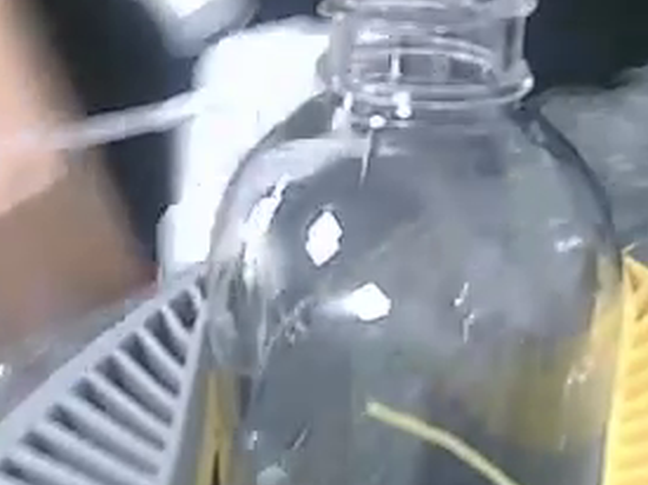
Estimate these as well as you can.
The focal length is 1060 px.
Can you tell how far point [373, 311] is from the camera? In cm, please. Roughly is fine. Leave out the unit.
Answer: 10
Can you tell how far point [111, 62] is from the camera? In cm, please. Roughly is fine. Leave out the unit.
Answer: 37
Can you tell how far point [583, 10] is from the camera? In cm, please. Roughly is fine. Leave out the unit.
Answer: 30
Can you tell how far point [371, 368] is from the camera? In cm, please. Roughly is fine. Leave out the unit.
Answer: 11
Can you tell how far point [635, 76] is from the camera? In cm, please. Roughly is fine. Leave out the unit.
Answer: 28
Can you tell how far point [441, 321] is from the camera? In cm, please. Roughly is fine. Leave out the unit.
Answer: 10
